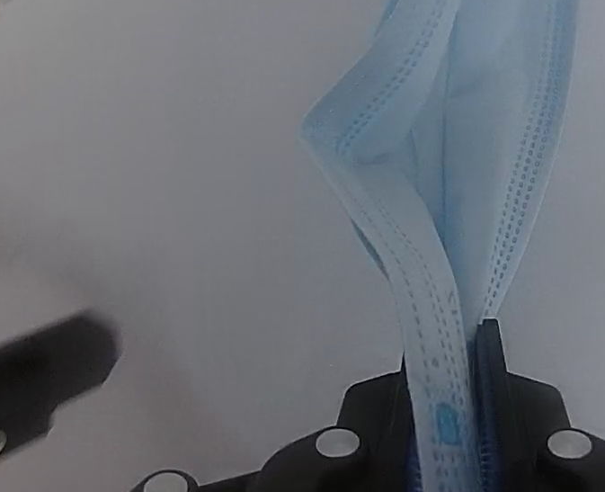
Q: What's the camera depth reading for the spot at pixel (42, 84)?
a: 37 centimetres
b: 20 centimetres
c: 129 centimetres
d: 70 centimetres
A: a: 37 centimetres
Q: What's the camera depth reading for the spot at pixel (14, 183)?
a: 35 centimetres
b: 18 centimetres
A: a: 35 centimetres
Q: What's the camera depth reading for the spot at pixel (194, 337)?
a: 35 centimetres
b: 25 centimetres
A: b: 25 centimetres
